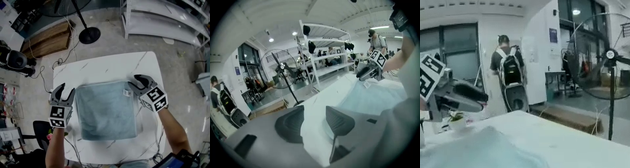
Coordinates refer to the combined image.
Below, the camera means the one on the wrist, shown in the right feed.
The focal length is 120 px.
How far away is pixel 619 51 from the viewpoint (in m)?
0.835

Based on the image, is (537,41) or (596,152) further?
(537,41)

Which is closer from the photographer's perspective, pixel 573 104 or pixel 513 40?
pixel 573 104

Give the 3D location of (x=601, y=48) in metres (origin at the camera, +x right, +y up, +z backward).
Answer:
(0.644, 0.356, -0.933)

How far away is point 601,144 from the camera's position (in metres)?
0.189

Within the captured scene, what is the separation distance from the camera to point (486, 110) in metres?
2.654

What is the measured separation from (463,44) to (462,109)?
3.391 metres

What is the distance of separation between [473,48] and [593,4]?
5.685 meters

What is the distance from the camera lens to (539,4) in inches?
110.10

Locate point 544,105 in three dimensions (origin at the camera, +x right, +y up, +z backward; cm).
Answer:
(47.6, -53.3, -292.8)

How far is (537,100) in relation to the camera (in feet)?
9.843

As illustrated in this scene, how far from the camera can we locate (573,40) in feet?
3.498

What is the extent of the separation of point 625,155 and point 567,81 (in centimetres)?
382.4

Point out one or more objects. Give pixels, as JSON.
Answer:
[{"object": "towel", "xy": [460, 154]}]

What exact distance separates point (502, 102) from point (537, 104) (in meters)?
0.899

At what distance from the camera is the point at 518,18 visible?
334.4 centimetres

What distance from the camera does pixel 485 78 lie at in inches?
104.89

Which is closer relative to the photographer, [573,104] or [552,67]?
[573,104]
